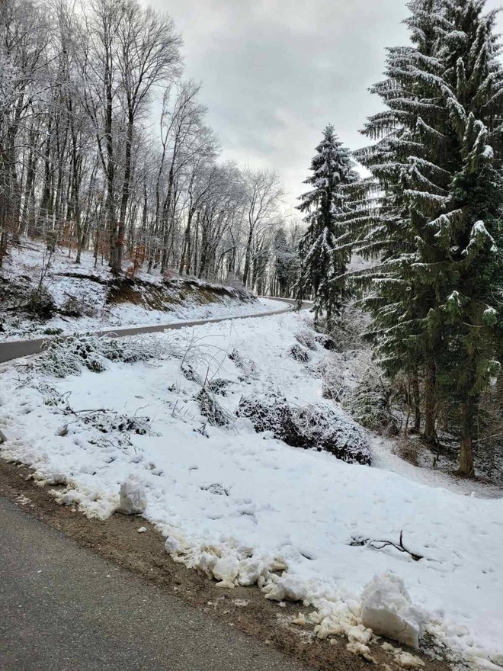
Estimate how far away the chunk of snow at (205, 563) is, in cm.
310.0
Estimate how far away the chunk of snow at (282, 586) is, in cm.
285.7
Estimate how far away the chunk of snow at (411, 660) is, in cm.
235.0
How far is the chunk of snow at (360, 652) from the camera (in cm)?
238.7
